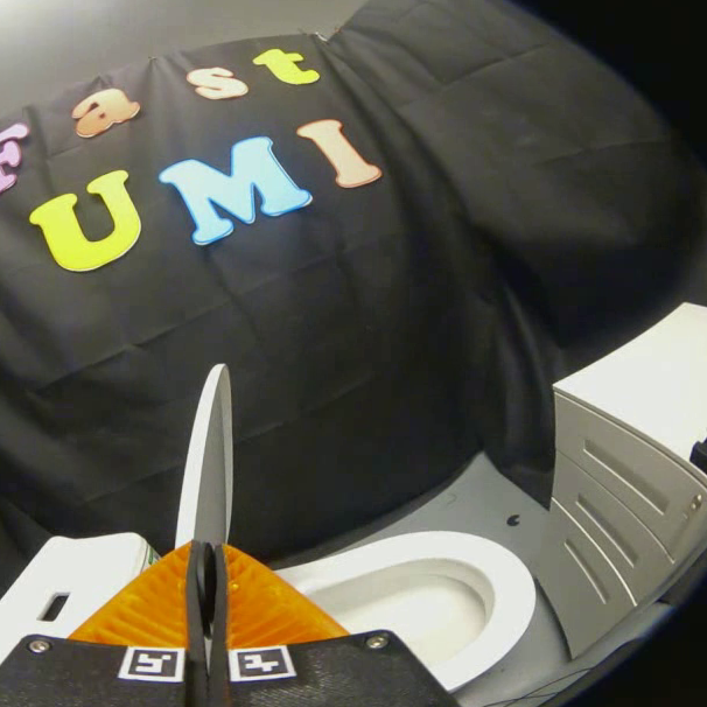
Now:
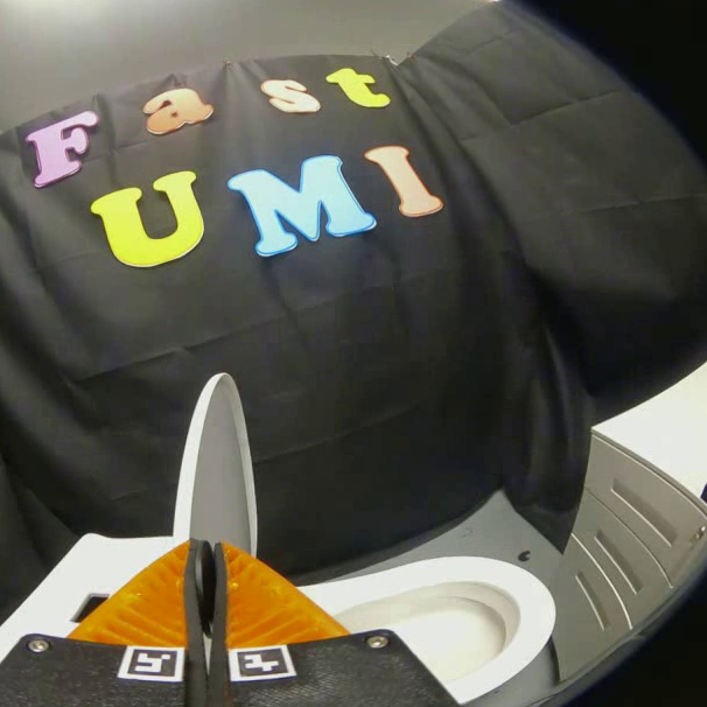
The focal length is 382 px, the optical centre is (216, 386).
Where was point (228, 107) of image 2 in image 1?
[154, 102]
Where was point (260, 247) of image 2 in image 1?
[197, 237]
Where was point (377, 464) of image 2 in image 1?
[346, 440]
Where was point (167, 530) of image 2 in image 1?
[147, 525]
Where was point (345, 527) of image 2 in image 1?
[324, 505]
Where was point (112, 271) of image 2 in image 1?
[57, 278]
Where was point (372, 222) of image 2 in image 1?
[308, 197]
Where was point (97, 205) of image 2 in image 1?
[35, 216]
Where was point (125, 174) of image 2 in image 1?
[59, 181]
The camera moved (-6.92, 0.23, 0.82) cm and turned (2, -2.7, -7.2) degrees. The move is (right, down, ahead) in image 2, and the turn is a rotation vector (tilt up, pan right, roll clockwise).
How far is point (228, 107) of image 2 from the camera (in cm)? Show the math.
Match in image 1: (154, 102)
Lens distortion: too large to triangulate
Estimated depth: about 92.2 cm
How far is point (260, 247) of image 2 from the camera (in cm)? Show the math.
Match in image 1: (197, 237)
Lens distortion: too large to triangulate
Estimated depth: about 94.7 cm
